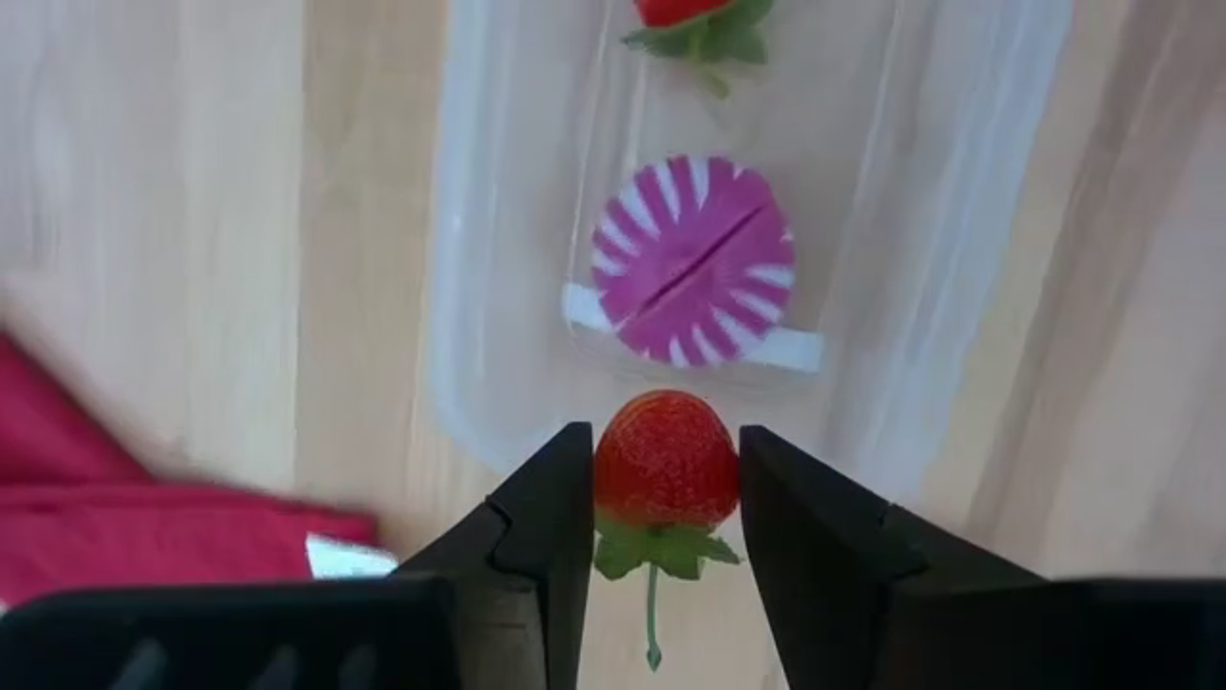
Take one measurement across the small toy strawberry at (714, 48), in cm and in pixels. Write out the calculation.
Real size ~ 3.4 cm
Edge pixels: (640, 48), (765, 48)
Size in pixels = 765 - 640 = 125 px
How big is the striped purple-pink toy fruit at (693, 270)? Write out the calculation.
Real size ~ 5.1 cm
Edge pixels: (693, 158), (693, 365)
Size in pixels = 365 - 158 = 207 px
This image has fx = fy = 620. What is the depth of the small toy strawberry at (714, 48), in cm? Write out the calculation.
Depth = focal length * real size / size in pixels = 620 * 3.4 / 125 = 16.9 cm
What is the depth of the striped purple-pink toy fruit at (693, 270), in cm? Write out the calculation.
Depth = focal length * real size / size in pixels = 620 * 5.1 / 207 = 15.3 cm
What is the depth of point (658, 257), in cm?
14.8
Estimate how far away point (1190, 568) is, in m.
0.181
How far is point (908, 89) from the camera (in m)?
0.168
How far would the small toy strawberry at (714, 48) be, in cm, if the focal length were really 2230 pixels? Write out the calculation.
Depth = focal length * real size / size in pixels = 2230 * 3.4 / 125 = 60.7 cm
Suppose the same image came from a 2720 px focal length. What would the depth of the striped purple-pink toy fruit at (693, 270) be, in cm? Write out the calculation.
Depth = focal length * real size / size in pixels = 2720 * 5.1 / 207 = 67.0 cm
